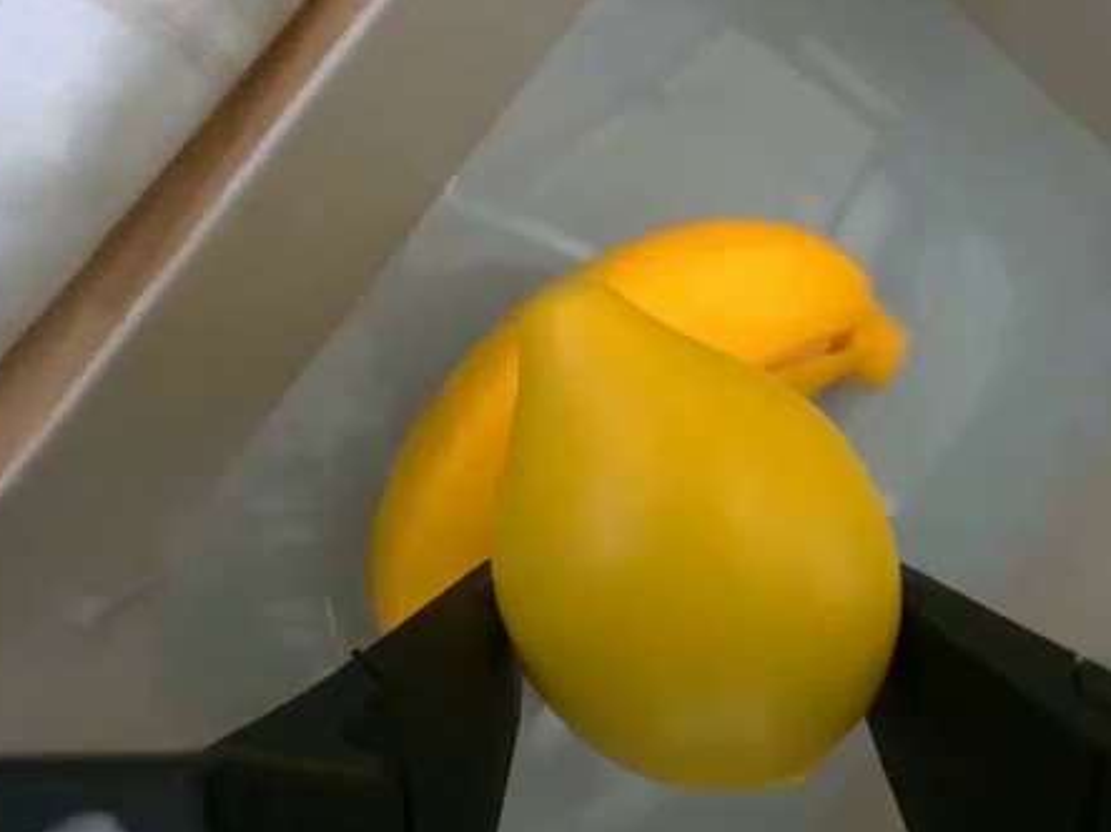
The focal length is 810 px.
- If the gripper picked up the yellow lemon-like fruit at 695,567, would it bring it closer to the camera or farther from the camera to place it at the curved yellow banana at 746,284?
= farther
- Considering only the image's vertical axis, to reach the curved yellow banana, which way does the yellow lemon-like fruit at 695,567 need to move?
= up
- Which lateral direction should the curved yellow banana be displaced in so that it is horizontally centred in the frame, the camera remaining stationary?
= left
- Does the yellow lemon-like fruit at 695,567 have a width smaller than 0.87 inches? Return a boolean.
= false
